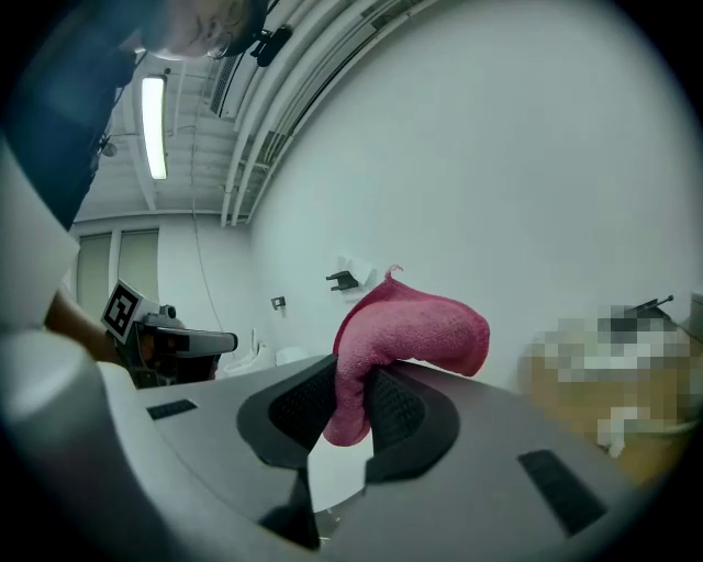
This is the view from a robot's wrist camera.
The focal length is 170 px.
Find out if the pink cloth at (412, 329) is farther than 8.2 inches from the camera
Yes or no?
No.
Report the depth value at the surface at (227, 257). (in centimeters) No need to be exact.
228 centimeters from the camera.
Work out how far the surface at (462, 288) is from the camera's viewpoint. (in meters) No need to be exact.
The camera is 0.55 meters from the surface at (462, 288).
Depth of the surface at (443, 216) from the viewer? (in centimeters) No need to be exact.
The surface at (443, 216) sits about 57 centimeters away.
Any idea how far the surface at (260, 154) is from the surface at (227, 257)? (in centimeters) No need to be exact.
Somewhere around 167 centimeters.
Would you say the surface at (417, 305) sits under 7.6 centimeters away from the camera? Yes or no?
No.
